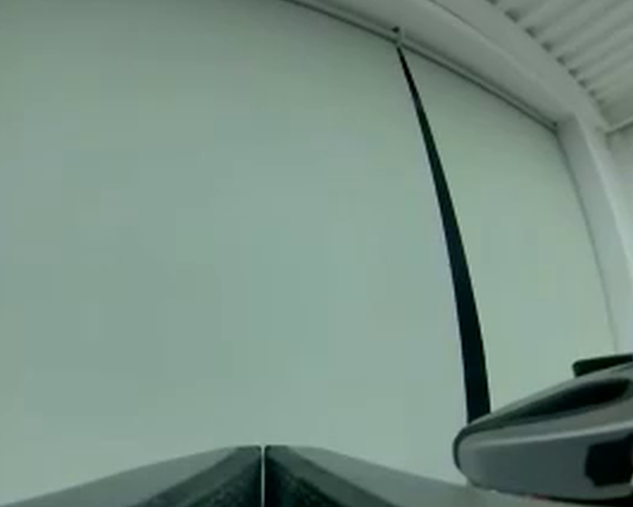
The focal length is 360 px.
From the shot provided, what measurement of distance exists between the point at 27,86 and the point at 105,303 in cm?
55.9

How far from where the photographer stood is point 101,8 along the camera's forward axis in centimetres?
78.3

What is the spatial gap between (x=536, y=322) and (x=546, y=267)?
12.86 inches

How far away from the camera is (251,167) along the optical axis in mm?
906

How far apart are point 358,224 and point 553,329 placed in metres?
1.186

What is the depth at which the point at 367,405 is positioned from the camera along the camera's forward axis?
0.924 metres

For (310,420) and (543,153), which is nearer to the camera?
(310,420)

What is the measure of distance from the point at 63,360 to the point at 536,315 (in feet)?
5.667

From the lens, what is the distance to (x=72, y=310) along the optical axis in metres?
0.582

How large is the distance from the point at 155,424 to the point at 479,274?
46.69 inches

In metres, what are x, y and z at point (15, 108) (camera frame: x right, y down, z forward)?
(-0.661, -0.340, 0.600)

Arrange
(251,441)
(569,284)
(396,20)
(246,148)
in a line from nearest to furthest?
(251,441), (246,148), (396,20), (569,284)

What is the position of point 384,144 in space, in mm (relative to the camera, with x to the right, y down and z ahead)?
(241, -379, 1232)

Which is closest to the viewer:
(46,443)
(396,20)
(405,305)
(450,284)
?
(46,443)

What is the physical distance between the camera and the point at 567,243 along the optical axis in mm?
1890

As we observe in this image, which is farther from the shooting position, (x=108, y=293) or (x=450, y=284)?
(x=450, y=284)

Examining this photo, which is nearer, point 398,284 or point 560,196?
point 398,284

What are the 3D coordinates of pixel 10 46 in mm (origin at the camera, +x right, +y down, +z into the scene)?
(-732, -533, 617)

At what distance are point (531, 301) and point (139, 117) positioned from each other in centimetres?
163.9

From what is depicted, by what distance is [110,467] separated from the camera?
54.2 centimetres

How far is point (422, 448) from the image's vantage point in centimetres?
100.7

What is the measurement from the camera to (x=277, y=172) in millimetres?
947

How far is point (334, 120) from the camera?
3.707ft
